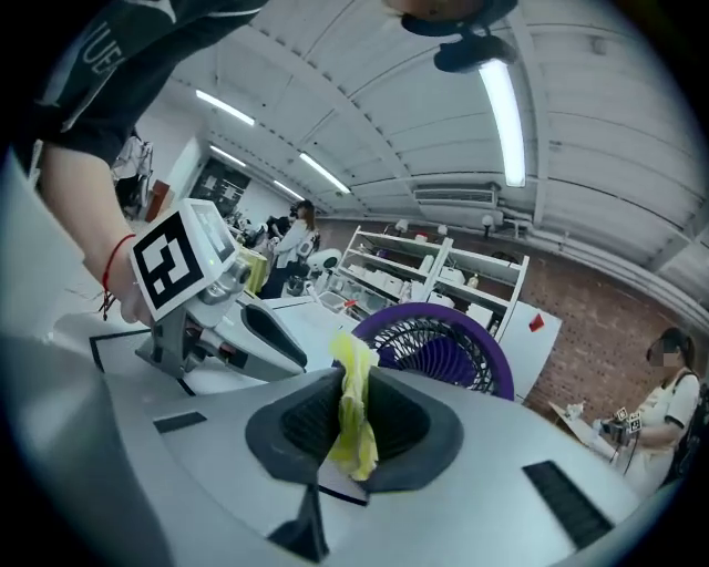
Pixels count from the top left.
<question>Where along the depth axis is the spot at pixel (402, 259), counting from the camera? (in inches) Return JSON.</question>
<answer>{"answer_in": 125.1}</answer>
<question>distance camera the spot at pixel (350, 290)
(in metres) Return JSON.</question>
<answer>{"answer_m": 2.949}</answer>
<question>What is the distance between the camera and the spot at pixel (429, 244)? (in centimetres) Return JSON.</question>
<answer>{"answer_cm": 224.7}</answer>
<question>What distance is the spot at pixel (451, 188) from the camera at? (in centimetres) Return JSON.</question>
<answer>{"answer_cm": 201.5}</answer>
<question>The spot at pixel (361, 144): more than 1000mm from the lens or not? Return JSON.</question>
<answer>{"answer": true}</answer>
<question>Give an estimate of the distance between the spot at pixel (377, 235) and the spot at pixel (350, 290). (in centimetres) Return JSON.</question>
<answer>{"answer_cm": 114.2}</answer>
